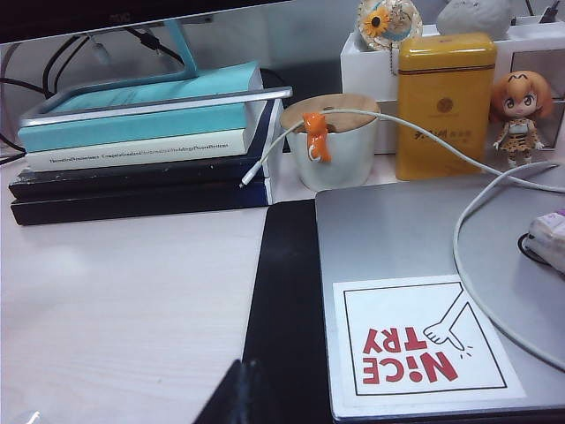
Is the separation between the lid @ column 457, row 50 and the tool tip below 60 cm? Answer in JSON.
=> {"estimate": true}
